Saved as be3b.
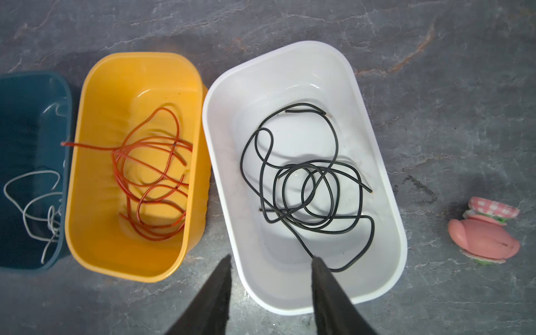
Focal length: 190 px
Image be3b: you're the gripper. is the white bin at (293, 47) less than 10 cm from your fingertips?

no

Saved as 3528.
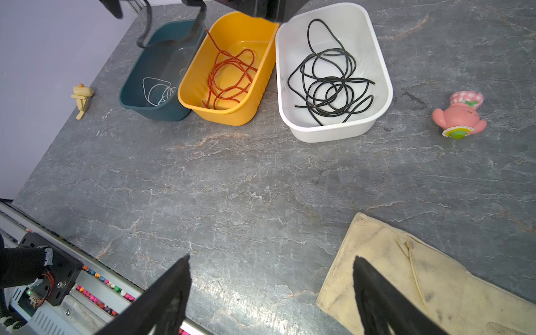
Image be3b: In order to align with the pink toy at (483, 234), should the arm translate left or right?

Pretty sure it's right.

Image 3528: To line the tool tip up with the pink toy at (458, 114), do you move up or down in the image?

Nudge it up.

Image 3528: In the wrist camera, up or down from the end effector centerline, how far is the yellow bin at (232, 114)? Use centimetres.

The yellow bin at (232, 114) is 0.6 cm up.

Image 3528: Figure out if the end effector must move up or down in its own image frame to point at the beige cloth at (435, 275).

Down, as the camera sees it.

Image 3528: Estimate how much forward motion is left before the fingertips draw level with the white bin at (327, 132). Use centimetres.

Roughly 20.5 cm.

